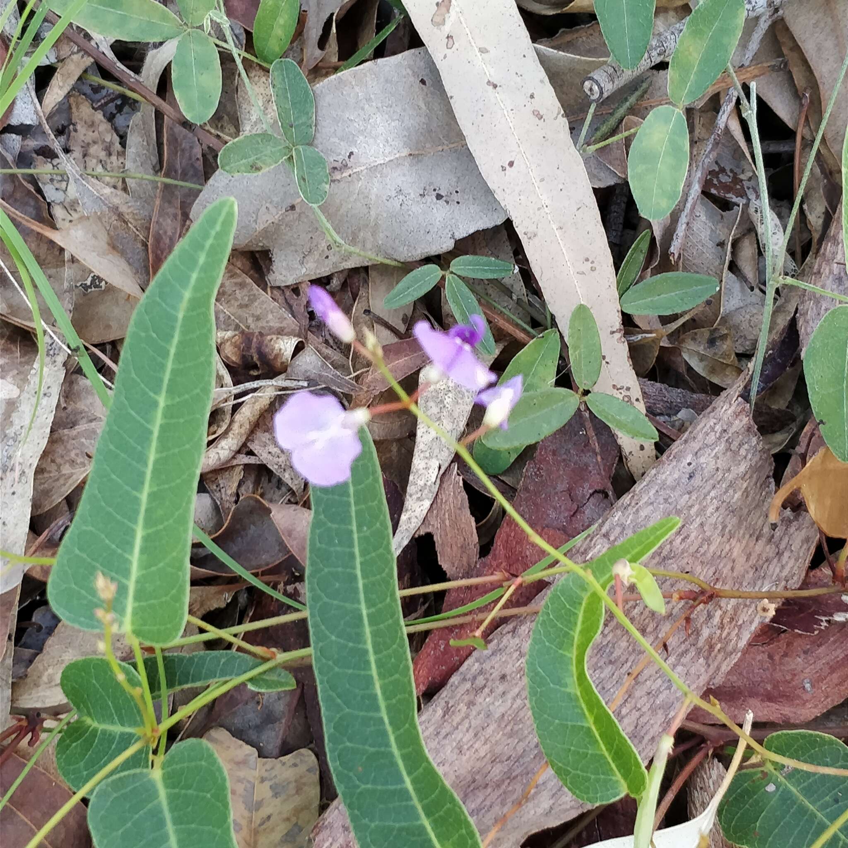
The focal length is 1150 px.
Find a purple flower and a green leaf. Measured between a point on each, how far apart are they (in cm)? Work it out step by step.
Purple flower: pixel (320, 437), depth ≈ 23.5 cm
Green leaf: pixel (149, 449), depth ≈ 21.9 cm
Gap across the image ≈ 3.1 cm
Depth gap = 23.5 − 21.9 = 1.6 cm
Total distance = √(gap across the image² + depth gap²) = √(3.1² + 1.6²) = 3.5 cm
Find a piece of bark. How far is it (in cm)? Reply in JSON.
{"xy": [552, 512], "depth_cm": 29.6}
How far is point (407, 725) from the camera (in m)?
0.227
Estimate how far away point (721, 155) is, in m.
0.323
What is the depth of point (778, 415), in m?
0.308
